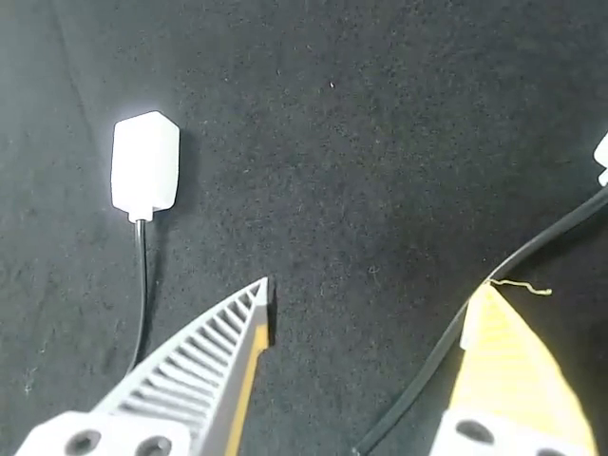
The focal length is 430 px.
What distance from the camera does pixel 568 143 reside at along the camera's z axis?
18.1 centimetres

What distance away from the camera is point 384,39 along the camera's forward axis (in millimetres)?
248

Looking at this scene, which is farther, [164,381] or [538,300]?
[538,300]

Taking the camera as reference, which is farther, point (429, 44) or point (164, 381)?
point (429, 44)

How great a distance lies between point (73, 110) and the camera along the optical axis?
0.383 meters

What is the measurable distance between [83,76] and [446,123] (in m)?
0.337

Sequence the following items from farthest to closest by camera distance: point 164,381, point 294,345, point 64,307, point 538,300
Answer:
1. point 64,307
2. point 294,345
3. point 538,300
4. point 164,381

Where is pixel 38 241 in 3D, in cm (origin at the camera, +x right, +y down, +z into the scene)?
(-21.4, 0.9, 34.8)

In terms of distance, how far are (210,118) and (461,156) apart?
172 mm

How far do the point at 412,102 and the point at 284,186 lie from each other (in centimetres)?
8.3

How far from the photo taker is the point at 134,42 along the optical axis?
1.205ft

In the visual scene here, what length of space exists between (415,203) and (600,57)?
10.0 cm

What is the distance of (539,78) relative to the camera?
0.643 feet

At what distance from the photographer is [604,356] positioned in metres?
0.152

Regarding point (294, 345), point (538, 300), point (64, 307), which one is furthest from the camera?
point (64, 307)

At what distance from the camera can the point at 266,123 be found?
269 mm

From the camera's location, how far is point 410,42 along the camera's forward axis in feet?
0.780

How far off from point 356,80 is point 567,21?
4.12 inches

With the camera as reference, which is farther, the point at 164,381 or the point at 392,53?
the point at 392,53

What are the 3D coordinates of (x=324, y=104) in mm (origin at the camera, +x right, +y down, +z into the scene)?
(13, -74, 253)

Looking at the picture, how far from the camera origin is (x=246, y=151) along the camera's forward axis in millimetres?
269

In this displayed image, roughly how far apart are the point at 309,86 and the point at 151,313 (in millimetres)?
169

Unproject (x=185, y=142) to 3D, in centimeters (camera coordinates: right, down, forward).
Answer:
(-8.2, -6.1, 30.0)
